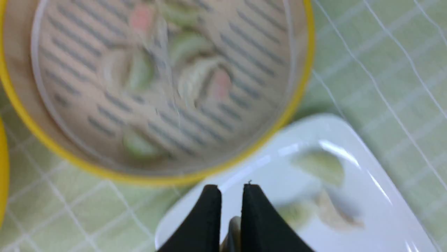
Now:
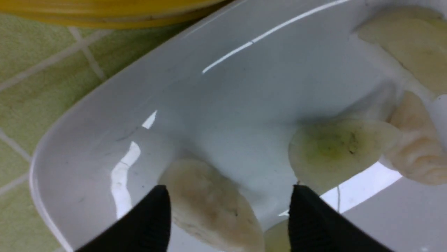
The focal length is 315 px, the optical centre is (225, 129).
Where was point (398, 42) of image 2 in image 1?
[309, 170]
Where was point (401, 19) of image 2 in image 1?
[308, 160]
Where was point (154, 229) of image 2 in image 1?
on the gripper
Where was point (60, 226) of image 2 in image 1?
out of view
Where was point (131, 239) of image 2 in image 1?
on the gripper
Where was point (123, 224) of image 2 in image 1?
on the gripper
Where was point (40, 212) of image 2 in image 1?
out of view
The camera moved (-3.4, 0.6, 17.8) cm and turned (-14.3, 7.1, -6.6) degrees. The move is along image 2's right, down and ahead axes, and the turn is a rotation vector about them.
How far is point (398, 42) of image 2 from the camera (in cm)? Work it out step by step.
In image 1: (309, 170)
Lens distortion: small
Without the rotation = (309, 170) rotated by (14.3, -7.1, 6.6) degrees = (267, 98)
Shift in x = 267 - 398 = -131 px
Pixels from centre = 267 - 225 = 42 px
Depth = (focal length * move right - pixels from centre * move ahead) / shift = (315 * (-3.4) - 42 * 17.8) / (-131) = (-1071 - 747.6) / (-131) = -1818.6 / (-131) = 13.9 cm
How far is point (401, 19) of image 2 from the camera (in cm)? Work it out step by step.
In image 1: (308, 160)
Lens distortion: small
Without the rotation = (308, 160) rotated by (14.3, -7.1, 6.6) degrees = (268, 88)
Shift in x = 268 - 401 = -133 px
Pixels from centre = 268 - 225 = 43 px
Depth = (focal length * move right - pixels from centre * move ahead) / shift = (315 * (-3.4) - 43 * 17.8) / (-133) = (-1071 - 765.4) / (-133) = -1836.4 / (-133) = 13.8 cm
